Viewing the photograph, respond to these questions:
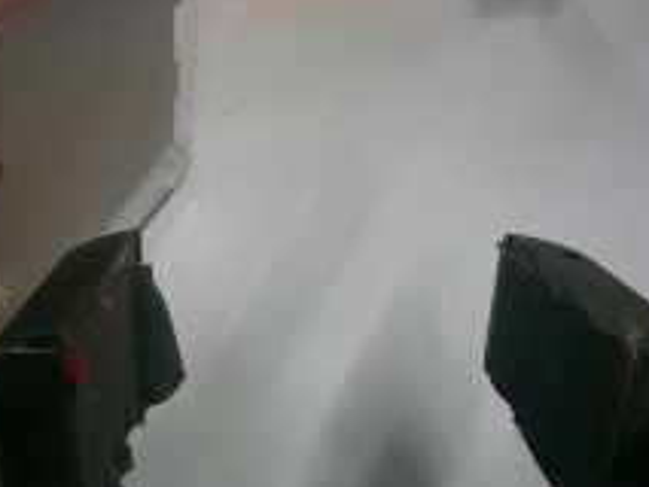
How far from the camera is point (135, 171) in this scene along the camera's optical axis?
5.04 inches

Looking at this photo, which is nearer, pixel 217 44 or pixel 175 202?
pixel 175 202

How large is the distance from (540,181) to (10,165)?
0.12 meters

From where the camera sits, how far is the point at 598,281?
0.08 m

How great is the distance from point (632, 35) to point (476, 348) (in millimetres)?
134

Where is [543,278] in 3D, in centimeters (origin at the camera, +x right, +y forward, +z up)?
(2.6, 8.3, -0.4)

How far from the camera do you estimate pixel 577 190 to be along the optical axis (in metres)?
0.17

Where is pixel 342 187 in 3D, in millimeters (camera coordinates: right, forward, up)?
(4, 156, 13)

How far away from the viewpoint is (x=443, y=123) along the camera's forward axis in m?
0.18

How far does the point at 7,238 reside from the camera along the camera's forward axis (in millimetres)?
95

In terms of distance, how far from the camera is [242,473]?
0.11 m

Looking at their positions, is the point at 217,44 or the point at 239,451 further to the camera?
the point at 217,44

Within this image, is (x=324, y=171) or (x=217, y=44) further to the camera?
(x=217, y=44)

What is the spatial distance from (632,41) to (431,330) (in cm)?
13.2

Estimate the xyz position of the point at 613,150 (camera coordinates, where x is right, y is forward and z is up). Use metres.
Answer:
(0.074, 0.180, 0.024)

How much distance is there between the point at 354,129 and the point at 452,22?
5.9 cm

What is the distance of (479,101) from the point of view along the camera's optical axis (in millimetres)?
183

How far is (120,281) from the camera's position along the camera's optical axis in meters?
0.08

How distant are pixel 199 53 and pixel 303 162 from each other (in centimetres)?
4.7

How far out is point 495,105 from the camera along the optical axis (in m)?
0.18

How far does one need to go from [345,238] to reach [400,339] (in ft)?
0.09

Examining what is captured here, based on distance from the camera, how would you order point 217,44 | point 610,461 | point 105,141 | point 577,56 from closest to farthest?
point 610,461
point 105,141
point 217,44
point 577,56

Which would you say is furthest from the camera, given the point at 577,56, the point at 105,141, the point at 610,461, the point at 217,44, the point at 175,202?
the point at 577,56
